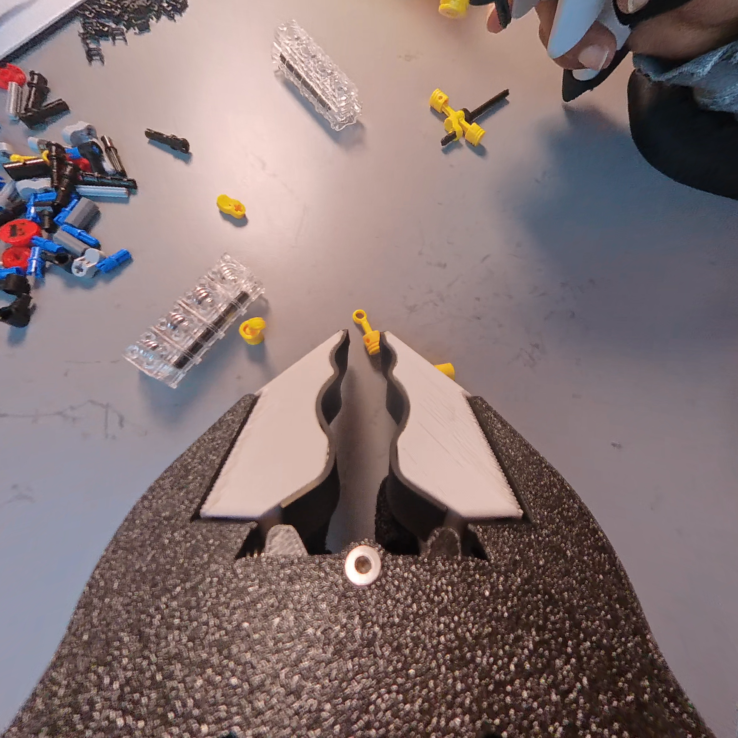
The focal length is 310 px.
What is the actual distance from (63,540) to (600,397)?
0.267m

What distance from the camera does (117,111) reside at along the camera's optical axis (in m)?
0.182

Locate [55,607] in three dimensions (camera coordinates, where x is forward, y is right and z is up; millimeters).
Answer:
(122, -124, -94)

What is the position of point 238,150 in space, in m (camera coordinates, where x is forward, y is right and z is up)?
(0.186, -0.079, 0.131)

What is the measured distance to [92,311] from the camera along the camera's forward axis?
15.2cm

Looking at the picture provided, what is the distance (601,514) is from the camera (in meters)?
0.159

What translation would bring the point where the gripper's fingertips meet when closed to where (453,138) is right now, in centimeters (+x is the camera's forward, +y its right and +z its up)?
(5.2, 5.6, 13.8)

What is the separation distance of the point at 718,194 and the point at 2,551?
18.18 inches

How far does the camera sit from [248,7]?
215mm

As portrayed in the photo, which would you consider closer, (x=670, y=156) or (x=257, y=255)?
(x=257, y=255)

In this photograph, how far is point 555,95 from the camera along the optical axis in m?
0.233

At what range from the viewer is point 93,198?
6.57 inches

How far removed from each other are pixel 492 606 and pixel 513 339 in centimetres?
15.5

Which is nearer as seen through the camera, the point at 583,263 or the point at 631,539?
the point at 631,539

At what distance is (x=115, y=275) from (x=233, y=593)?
0.175 metres

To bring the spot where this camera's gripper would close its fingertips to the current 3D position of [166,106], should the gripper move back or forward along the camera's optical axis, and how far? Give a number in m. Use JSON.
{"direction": "forward", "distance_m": 0.035}

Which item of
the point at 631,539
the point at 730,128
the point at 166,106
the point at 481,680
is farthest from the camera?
the point at 730,128

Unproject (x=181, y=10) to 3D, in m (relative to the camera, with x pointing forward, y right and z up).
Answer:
(0.206, -0.125, 0.238)

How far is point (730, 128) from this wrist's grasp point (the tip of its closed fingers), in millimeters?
300

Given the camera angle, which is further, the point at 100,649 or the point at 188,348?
the point at 188,348

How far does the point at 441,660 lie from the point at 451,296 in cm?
16.5

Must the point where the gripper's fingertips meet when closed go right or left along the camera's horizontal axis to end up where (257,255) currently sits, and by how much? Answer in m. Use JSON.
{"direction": "left", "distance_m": 0.062}

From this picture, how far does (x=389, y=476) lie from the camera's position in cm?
7.9

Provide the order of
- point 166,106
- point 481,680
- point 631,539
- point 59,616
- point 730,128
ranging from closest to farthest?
1. point 481,680
2. point 59,616
3. point 631,539
4. point 166,106
5. point 730,128

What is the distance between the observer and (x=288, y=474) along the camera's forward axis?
0.072 meters

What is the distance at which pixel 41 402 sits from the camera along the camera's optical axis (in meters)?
0.140

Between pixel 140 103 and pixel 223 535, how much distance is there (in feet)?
0.830
